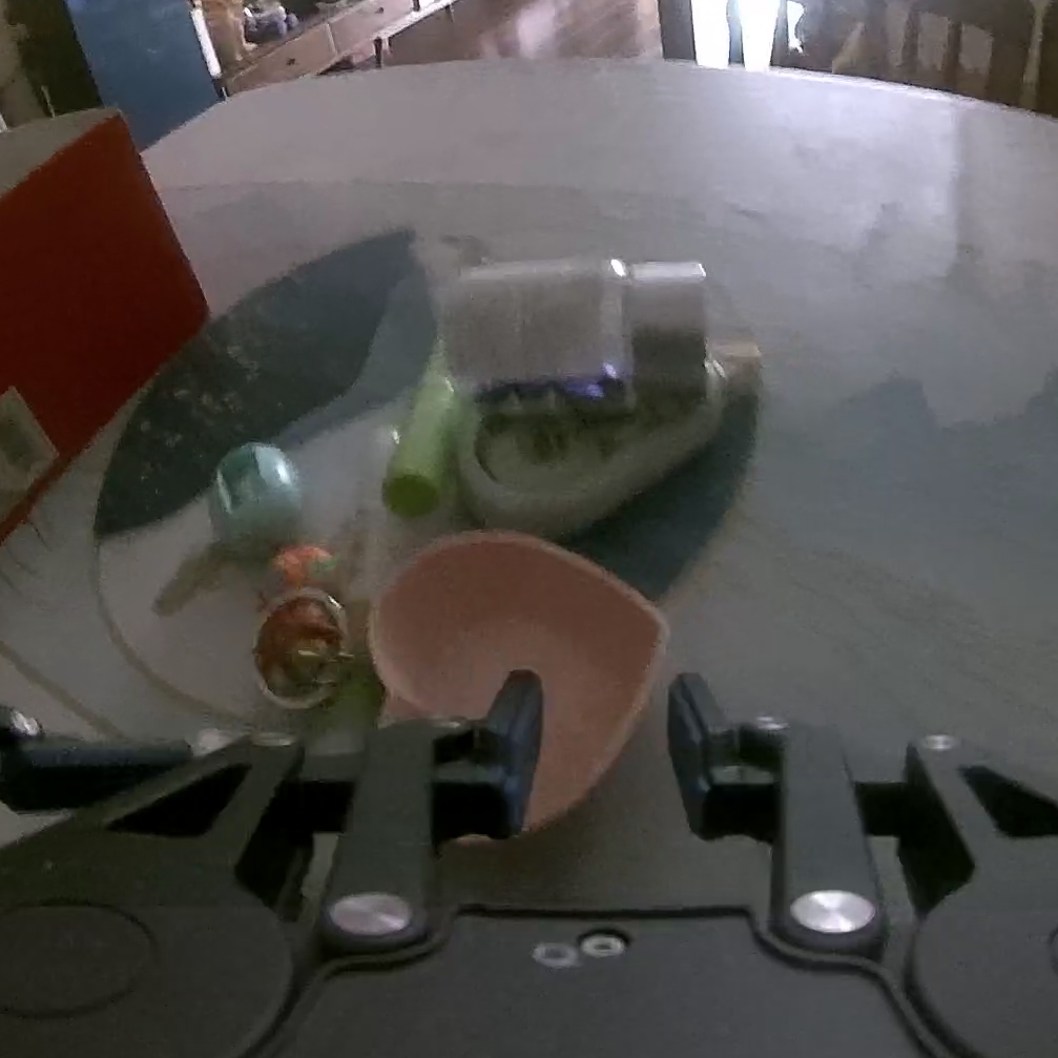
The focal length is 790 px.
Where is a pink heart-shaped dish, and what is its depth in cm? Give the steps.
Location: (507, 618)
Edge pixels: (409, 561), (623, 746)
Apparent span = sqrt((623 - 409)**2 + (746 - 561)**2) = 283 px
Actual span ~ 5.9 cm
Depth = focal length * actual span / apparent span = 790 * 5.9 / 283 = 16.5 cm
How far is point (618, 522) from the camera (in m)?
0.215
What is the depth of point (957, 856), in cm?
6.8
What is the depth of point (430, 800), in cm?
8.2
